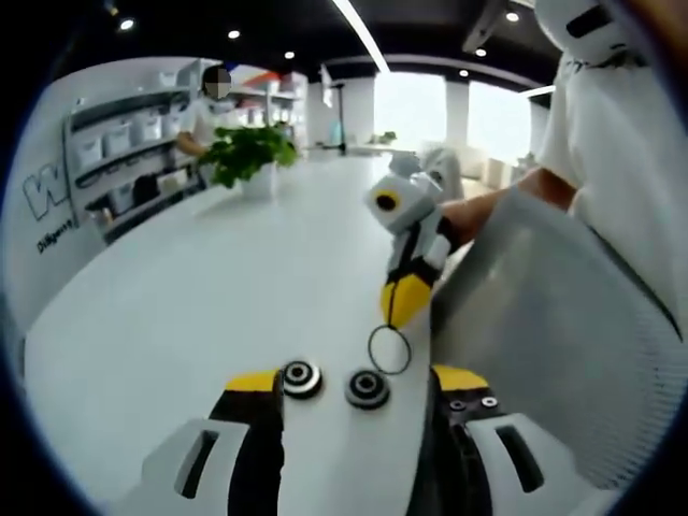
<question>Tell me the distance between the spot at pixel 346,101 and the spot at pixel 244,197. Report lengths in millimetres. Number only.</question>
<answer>4943</answer>
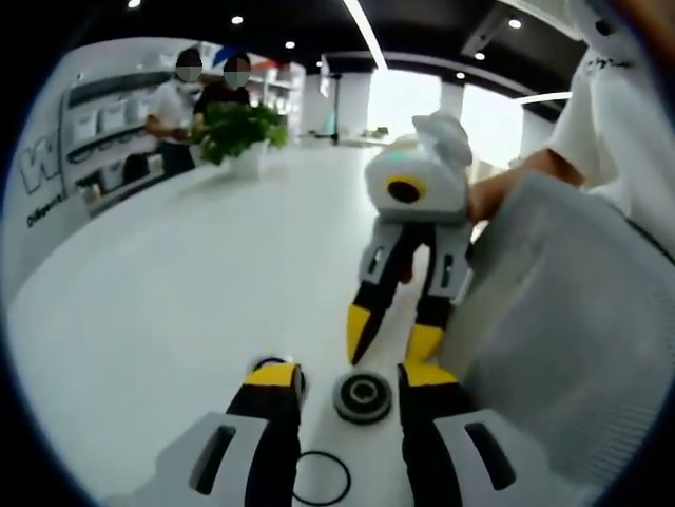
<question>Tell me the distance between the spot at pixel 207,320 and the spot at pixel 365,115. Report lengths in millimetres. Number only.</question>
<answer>5351</answer>
